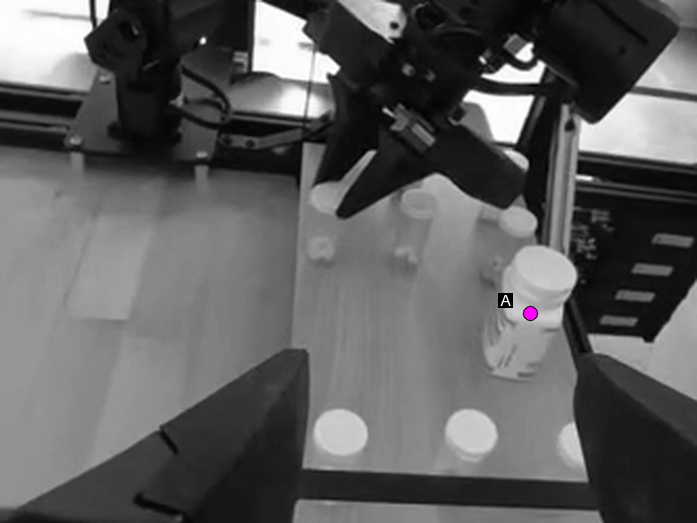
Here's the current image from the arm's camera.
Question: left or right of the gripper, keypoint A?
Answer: It's right for keypoint A.

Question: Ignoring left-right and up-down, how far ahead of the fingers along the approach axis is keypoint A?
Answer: About 28.4 cm along the axis.

